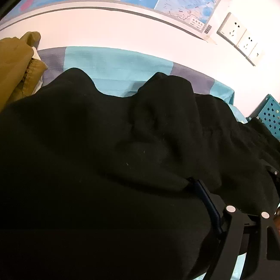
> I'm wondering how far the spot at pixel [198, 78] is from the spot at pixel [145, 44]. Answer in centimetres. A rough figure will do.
19 cm
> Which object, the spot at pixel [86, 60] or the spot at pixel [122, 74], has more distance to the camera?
The spot at pixel [122, 74]
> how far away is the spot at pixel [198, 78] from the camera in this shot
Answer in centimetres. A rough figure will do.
33 cm
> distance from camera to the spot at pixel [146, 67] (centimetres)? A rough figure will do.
28 cm
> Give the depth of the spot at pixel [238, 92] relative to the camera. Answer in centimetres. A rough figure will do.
43 cm
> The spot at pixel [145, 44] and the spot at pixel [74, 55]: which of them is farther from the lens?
The spot at pixel [145, 44]
